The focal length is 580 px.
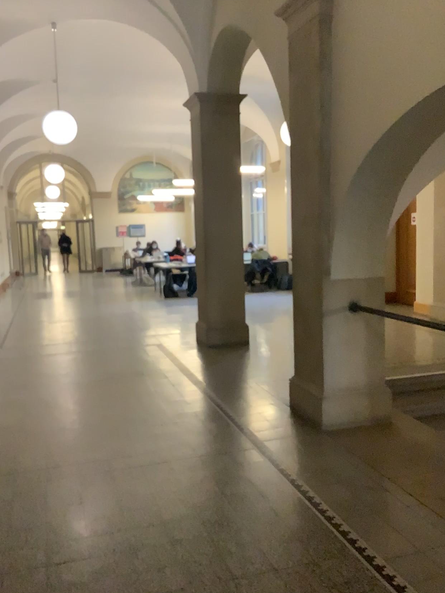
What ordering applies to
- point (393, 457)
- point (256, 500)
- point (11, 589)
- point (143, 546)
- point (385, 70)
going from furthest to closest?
point (393, 457), point (385, 70), point (256, 500), point (143, 546), point (11, 589)

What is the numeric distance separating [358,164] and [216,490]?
2.31 m

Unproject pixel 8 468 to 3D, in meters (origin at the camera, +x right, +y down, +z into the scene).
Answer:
(-1.39, 1.12, 3.78)

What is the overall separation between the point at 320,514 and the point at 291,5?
3535mm

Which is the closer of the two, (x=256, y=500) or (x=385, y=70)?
(x=256, y=500)

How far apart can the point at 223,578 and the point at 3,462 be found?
6.44ft

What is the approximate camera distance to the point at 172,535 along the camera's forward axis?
2.93 m

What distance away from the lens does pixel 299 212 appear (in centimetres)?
446

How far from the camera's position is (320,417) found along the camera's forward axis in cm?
442

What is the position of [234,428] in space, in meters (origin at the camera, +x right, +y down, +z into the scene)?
(0.09, 1.01, 4.46)

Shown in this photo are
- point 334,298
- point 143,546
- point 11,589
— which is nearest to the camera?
point 11,589

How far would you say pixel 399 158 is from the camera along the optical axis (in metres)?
3.92

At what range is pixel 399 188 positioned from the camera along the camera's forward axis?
4204 millimetres

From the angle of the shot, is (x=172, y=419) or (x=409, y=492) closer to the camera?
(x=409, y=492)

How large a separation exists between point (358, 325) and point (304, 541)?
78.1 inches

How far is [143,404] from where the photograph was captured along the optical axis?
16.4 feet

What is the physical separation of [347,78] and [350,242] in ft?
3.80

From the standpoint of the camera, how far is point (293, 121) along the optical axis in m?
4.44

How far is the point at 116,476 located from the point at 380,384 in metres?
2.17

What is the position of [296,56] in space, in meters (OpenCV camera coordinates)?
(0.56, -1.81, 4.32)

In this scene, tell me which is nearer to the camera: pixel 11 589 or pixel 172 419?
pixel 11 589

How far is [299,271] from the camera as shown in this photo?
458cm

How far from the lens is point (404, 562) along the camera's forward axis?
2635 mm
